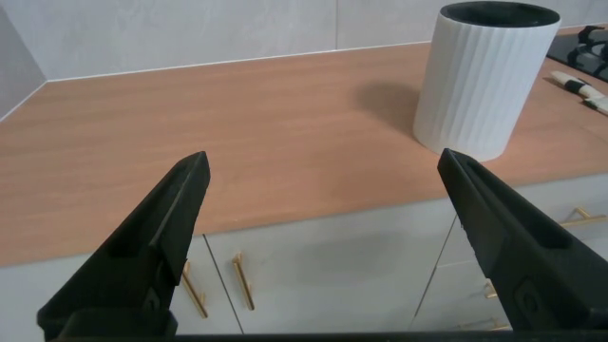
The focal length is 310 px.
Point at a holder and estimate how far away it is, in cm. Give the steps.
Location: (483, 77)
Endpoints: (427, 66), (530, 88)
Apparent span = √((530 - 427)² + (88 - 66)²) = 105 px
True span ≈ 13.7 cm
Distance from the camera = focal length × true span / apparent span = 310 × 13.7 / 105 = 40.4 cm
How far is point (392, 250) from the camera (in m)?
0.522
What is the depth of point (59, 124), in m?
0.605
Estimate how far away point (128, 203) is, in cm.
42.5
